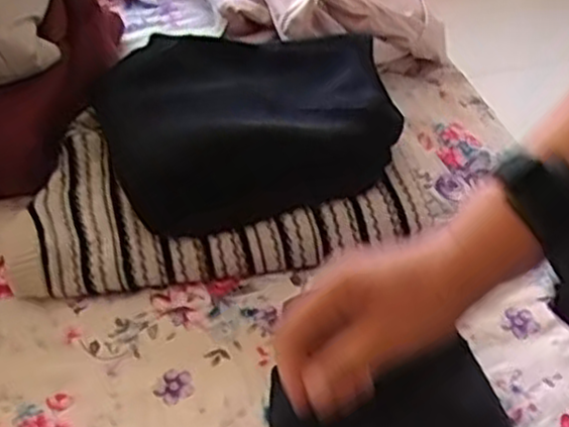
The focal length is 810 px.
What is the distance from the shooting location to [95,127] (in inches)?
31.04

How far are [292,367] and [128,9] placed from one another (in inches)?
28.48

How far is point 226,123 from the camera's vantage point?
676 mm

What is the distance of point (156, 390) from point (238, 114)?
0.774ft

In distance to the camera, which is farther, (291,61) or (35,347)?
(291,61)

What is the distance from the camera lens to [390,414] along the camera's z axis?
572 mm

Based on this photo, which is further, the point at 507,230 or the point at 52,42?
the point at 52,42

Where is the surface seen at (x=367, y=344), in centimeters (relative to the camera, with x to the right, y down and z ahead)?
(4.5, 7.1, 43.2)

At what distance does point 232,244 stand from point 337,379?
0.275 m

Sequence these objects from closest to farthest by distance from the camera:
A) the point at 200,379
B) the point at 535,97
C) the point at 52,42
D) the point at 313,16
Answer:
1. the point at 200,379
2. the point at 52,42
3. the point at 313,16
4. the point at 535,97

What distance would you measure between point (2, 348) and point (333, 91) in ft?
1.191

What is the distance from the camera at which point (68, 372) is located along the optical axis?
64.5 cm

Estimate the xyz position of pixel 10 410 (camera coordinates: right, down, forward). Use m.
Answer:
(-0.210, 0.151, 0.620)

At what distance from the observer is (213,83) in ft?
2.391

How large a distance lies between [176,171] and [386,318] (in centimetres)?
27.8

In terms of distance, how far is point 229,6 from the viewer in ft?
3.029

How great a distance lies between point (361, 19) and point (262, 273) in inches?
12.12

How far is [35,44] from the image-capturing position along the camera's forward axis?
75.5 cm

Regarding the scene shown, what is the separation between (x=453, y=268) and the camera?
1.418ft

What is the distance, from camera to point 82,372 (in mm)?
644

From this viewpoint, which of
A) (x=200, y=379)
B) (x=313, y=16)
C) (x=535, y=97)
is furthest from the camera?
(x=535, y=97)

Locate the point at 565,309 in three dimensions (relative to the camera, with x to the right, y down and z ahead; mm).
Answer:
(152, 52, 433)

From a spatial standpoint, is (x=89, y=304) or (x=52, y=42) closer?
(x=89, y=304)
